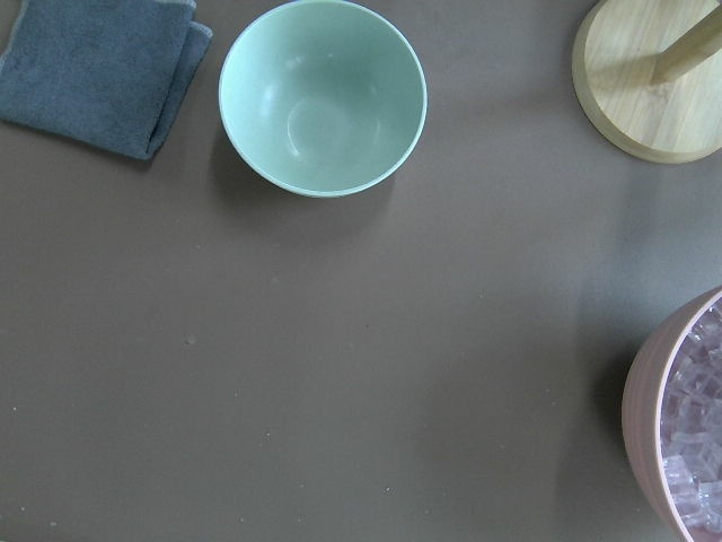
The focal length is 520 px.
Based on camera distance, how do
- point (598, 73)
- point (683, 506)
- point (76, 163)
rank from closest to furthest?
point (683, 506) < point (76, 163) < point (598, 73)

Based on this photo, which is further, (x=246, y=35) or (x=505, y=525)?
(x=505, y=525)

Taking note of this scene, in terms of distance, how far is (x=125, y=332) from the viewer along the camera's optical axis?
14.34 inches

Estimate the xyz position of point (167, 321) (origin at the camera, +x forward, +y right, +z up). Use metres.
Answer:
(0.367, -0.137, -0.037)

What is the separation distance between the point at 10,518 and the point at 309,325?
0.768ft

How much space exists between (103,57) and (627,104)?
397mm

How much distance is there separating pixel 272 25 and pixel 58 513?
355 mm

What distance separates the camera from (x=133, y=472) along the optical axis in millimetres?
353

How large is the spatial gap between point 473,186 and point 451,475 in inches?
8.33

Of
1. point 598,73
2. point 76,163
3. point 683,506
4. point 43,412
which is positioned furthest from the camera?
point 598,73

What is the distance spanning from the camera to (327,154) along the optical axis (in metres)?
0.383

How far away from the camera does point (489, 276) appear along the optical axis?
38.9 cm

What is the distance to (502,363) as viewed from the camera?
38.1cm

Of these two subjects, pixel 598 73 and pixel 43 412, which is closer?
pixel 43 412

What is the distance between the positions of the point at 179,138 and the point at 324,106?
109mm

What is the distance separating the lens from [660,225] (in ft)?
1.327

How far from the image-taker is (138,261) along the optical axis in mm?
371

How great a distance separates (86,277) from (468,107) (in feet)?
1.012

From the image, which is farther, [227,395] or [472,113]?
[472,113]

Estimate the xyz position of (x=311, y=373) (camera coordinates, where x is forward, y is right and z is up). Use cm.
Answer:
(37.0, -3.6, -7.4)

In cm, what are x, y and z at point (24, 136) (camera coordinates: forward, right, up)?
(37.7, -24.5, 9.7)

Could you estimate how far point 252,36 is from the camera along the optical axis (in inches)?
13.47

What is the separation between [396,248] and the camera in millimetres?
386
